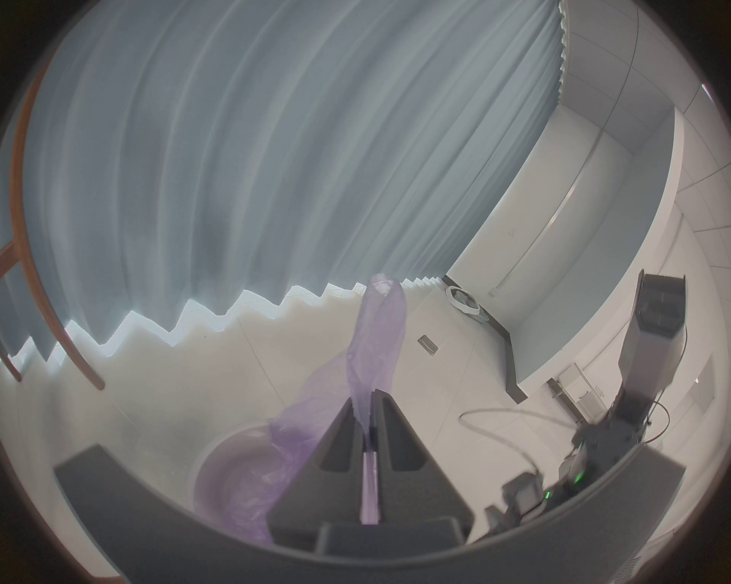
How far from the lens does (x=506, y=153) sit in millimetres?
1017

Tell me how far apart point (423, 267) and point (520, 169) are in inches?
59.29

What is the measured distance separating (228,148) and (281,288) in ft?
1.489

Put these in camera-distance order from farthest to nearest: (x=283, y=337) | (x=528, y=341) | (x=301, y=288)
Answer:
(x=528, y=341) > (x=301, y=288) > (x=283, y=337)

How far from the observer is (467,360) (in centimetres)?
111.7

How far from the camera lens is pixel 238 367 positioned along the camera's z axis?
46.9cm

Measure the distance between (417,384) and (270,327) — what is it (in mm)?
617

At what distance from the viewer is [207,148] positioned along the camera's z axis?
0.261 m

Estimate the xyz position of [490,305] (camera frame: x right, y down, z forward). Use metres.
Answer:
(1.349, 0.136, 1.914)

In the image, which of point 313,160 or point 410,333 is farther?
point 410,333

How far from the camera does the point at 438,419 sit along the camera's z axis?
65.7cm

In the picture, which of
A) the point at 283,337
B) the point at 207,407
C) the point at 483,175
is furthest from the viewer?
the point at 483,175

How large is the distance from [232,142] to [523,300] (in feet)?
7.930

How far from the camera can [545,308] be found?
144.6cm

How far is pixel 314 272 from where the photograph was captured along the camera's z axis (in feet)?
2.528

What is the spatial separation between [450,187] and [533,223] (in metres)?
1.355

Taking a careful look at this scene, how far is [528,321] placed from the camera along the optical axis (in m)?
1.630

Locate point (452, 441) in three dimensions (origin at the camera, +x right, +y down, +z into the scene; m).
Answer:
(0.330, 0.563, 0.598)

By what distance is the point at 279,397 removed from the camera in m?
0.467

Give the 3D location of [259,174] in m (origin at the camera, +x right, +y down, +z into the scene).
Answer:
(-0.234, -0.263, 0.367)

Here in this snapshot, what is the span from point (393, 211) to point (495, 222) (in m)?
1.555

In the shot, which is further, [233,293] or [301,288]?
[301,288]

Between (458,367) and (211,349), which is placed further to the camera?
(458,367)
